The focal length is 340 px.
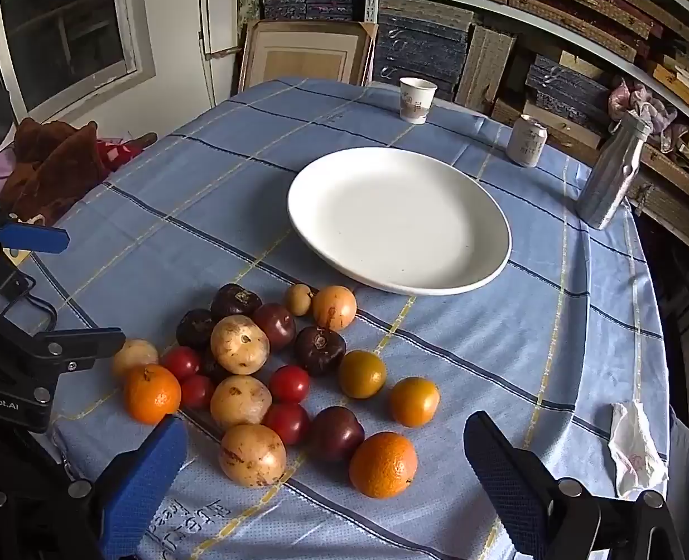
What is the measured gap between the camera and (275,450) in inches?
7.59

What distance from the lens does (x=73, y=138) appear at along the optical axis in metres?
0.56

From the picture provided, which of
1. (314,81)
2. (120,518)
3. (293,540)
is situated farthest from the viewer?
(314,81)

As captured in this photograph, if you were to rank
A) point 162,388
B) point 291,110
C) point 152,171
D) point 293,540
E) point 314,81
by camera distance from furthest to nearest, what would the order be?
point 314,81, point 291,110, point 152,171, point 162,388, point 293,540

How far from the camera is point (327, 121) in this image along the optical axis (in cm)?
59.7

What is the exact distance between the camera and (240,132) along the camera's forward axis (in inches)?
21.71

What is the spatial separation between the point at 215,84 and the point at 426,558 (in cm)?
187.0

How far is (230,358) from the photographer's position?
9.01 inches

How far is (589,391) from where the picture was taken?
27.4 centimetres

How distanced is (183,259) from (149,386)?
182mm

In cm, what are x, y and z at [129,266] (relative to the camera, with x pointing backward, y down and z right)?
(-34.1, -2.2, -24.6)

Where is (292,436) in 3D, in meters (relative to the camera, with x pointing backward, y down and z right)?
(-0.217, 0.107, -0.035)

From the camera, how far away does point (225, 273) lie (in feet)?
1.12

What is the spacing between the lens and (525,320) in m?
0.33

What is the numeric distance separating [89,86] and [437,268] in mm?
1480

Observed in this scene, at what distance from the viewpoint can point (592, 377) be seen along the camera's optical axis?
28.5 cm

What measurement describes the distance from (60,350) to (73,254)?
34.1cm

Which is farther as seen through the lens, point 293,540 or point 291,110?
point 291,110

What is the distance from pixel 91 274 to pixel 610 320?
0.64 metres

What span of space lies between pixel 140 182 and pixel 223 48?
1388 mm

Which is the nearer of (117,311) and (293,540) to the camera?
(293,540)

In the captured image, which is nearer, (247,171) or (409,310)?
(409,310)

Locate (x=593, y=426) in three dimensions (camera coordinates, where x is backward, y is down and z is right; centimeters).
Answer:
(-24.8, 13.4, 24.8)
